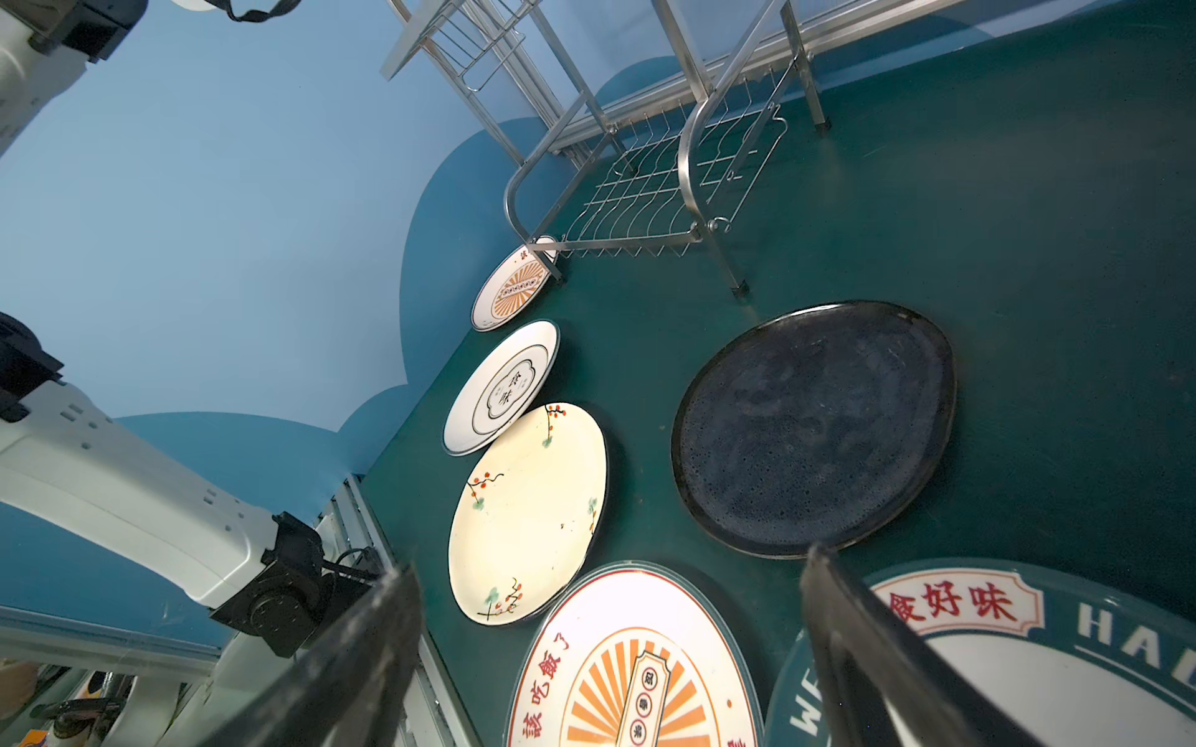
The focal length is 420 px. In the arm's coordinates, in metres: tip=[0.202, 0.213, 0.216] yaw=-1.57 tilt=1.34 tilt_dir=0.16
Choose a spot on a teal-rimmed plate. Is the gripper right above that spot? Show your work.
Teal-rimmed plate: at (1081, 660)
Where the gripper would land: (829, 713)
Gap right in the picture ≈ 0.104 m
Gap up in the picture ≈ 0.006 m
Picture right, in the arm's axes = (cos(yaw), sin(yaw)) = (cos(-1.57), sin(-1.57)) = (0.001, -1.000)
Picture up, in the arm's axes = (-sin(yaw), cos(yaw)) = (1.000, 0.001)
Move = gap right × picture right + gap up × picture up = 0.104 × (0.001, -1.000) + 0.006 × (1.000, 0.001) = (0.006, -0.104) m
Goal = tip + move = (0.202, 0.213) + (0.006, -0.104) = (0.208, 0.109) m
Distance to move = √(0.006² + (-0.104)²) = 0.104 m
Lined up (within 0.02 m)? 0.104 ≥ 0.02, so no
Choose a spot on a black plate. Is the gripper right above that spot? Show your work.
Black plate: at (811, 426)
Where the gripper would land: (829, 713)
Gap right in the picture ≈ 0.047 m, after correcting for the viewing angle (in raw pixels, the point is left of the landing spot)
Gap up in the picture ≈ 0.139 m
Picture right, in the arm's axes = (cos(yaw), sin(yaw)) = (cos(-1.57), sin(-1.57)) = (0.001, -1.000)
Picture up, in the arm's axes = (-sin(yaw), cos(yaw)) = (1.000, 0.001)
Move = gap right × picture right + gap up × picture up = 0.047 × (0.001, -1.000) + 0.139 × (1.000, 0.001) = (0.139, -0.047) m
Goal = tip + move = (0.202, 0.213) + (0.139, -0.047) = (0.341, 0.166) m
Distance to move = √(0.139² + (-0.047)²) = 0.147 m
Lined up (within 0.02 m)? 0.147 ≥ 0.02, so no
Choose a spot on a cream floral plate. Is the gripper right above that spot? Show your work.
Cream floral plate: at (533, 493)
Where the gripper would land: (829, 713)
Gap right in the picture ≈ -0.215 m
Gap up in the picture ≈ 0.178 m
Picture right, in the arm's axes = (cos(yaw), sin(yaw)) = (cos(-1.57), sin(-1.57)) = (0.001, -1.000)
Picture up, in the arm's axes = (-sin(yaw), cos(yaw)) = (1.000, 0.001)
Move = gap right × picture right + gap up × picture up = -0.215 × (0.001, -1.000) + 0.178 × (1.000, 0.001) = (0.178, 0.215) m
Goal = tip + move = (0.202, 0.213) + (0.178, 0.215) = (0.380, 0.428) m
Distance to move = √(0.178² + 0.215²) = 0.279 m
Lined up (within 0.02 m)? 0.279 ≥ 0.02, so no
